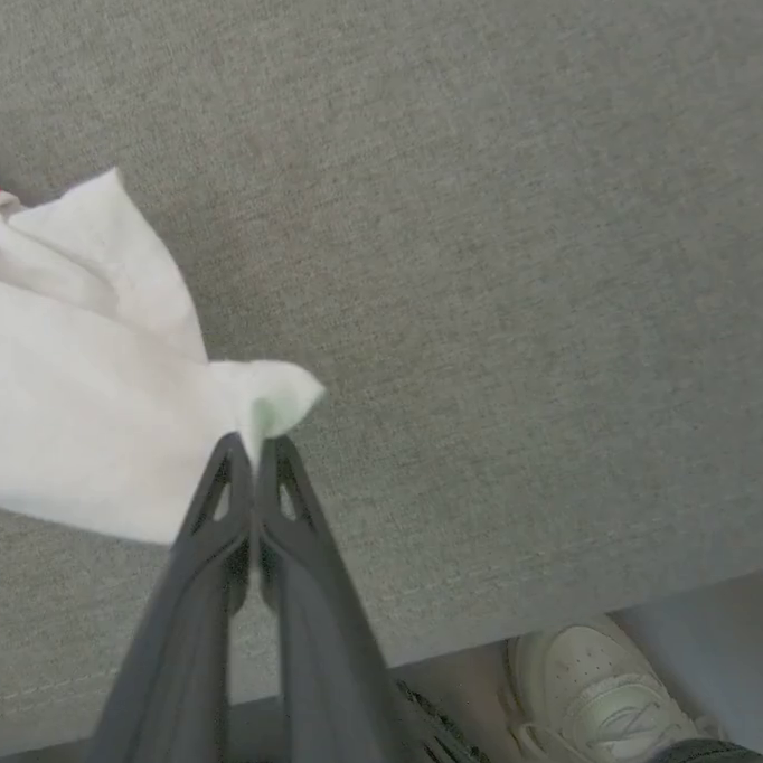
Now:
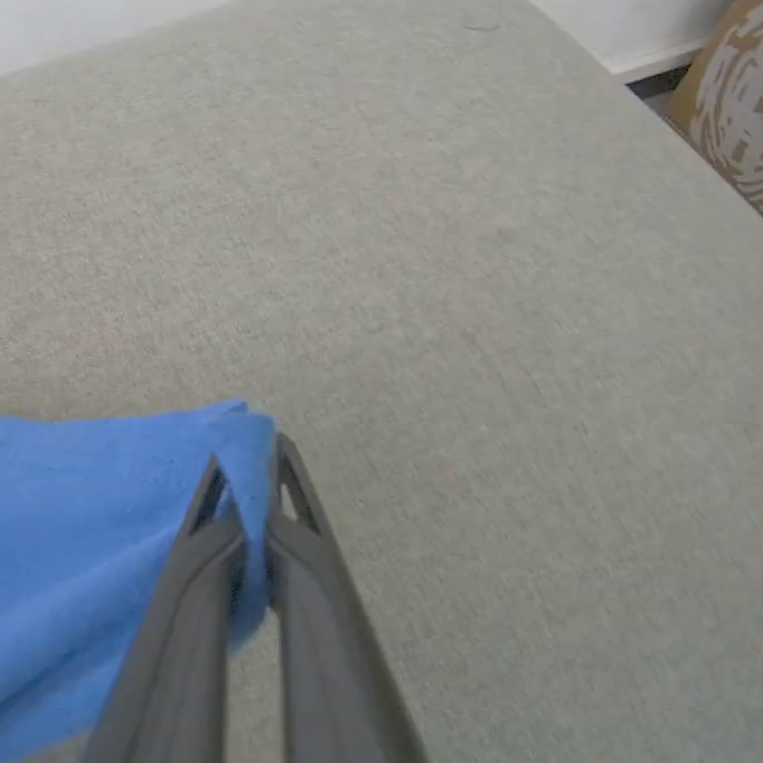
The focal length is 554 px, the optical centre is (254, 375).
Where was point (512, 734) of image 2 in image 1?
[664, 175]
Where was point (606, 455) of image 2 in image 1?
out of view
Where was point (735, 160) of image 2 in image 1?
out of view
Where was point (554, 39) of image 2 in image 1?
out of view
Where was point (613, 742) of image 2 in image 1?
out of view
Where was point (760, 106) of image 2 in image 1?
out of view
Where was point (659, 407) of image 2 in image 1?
out of view
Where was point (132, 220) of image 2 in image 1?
out of view
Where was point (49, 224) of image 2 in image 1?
out of view
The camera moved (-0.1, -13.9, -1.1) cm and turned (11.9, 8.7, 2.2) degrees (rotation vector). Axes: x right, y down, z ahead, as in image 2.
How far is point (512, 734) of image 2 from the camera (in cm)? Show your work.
In image 1: (664, 175)
Lens distortion: too large to triangulate
Estimated depth ~ 17.4 cm
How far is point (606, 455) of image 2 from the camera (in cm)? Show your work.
In image 1: out of view, so can't triangulate
Estimated depth ~ 20.2 cm
